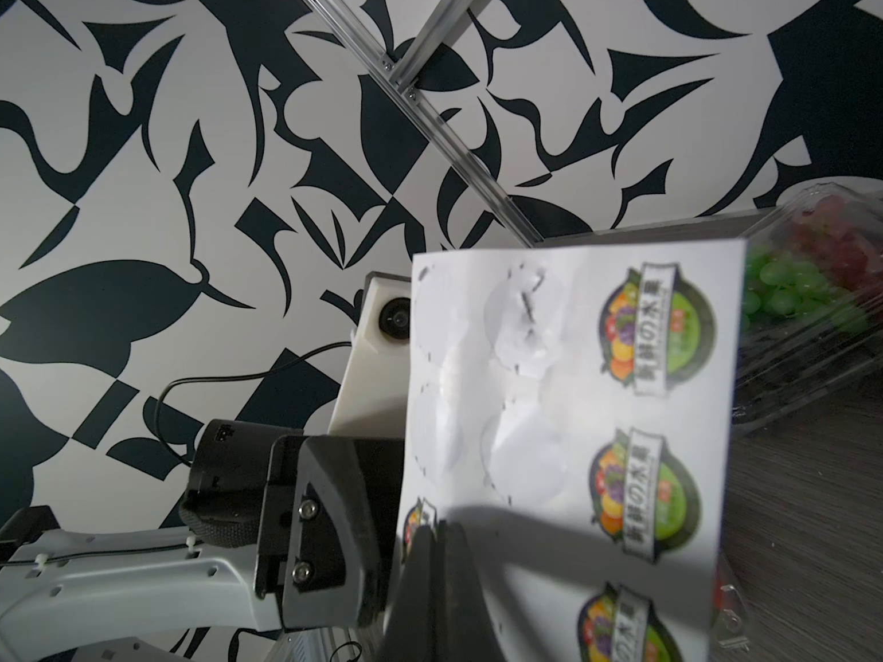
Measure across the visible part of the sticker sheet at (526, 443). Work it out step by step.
Real size ≈ 7.7 cm
Edge pixels: (406, 436), (725, 456)
Size in the image = sqrt((725 - 406)^2 + (456 - 436)^2) = 320 px
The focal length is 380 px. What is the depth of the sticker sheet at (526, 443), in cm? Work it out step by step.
Distance = focal length * real size / size in the image = 380 * 7.7 / 320 = 9.1 cm
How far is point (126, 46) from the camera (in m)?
0.537
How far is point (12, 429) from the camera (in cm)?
51.9
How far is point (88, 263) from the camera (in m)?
0.539
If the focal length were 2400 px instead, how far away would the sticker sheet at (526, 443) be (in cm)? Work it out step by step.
Distance = focal length * real size / size in the image = 2400 * 7.7 / 320 = 57.8 cm
